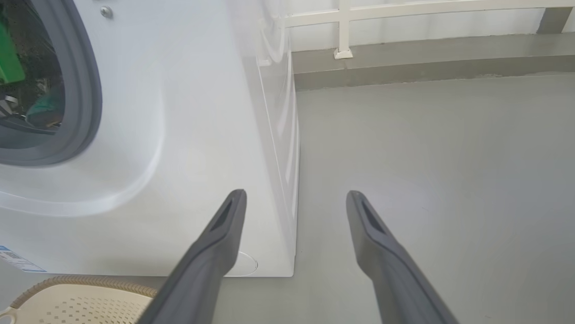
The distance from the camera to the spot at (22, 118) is 34.8 cm.
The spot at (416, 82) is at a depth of 90.1 cm.
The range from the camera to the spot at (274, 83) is 31.5 cm.
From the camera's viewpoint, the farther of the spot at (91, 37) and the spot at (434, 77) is the spot at (434, 77).
